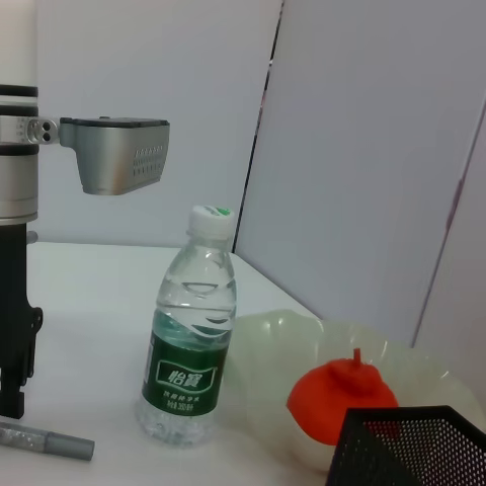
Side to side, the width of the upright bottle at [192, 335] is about two inches.
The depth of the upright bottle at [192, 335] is seventeen inches.
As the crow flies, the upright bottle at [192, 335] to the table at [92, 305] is eleven inches.
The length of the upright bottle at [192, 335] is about seven inches.
